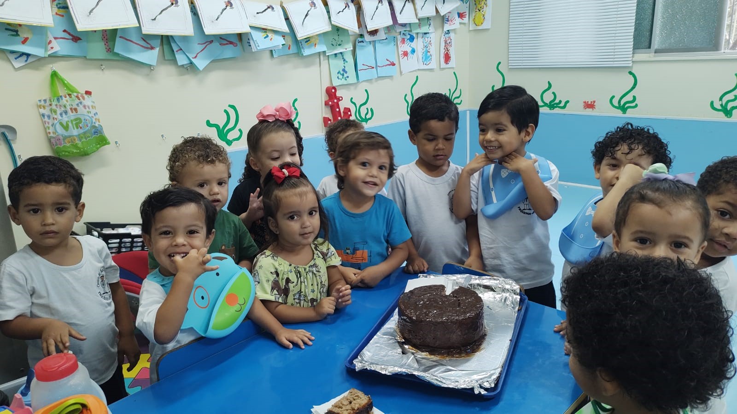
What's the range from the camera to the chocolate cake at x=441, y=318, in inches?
54.9 in
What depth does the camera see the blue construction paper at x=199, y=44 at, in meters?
2.777 m
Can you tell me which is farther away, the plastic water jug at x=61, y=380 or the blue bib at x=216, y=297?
The blue bib
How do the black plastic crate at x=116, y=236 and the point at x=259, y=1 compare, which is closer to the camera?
The black plastic crate at x=116, y=236
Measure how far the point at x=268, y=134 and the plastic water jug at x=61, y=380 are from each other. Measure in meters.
1.133 m
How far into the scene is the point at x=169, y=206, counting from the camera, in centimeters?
141.8 cm
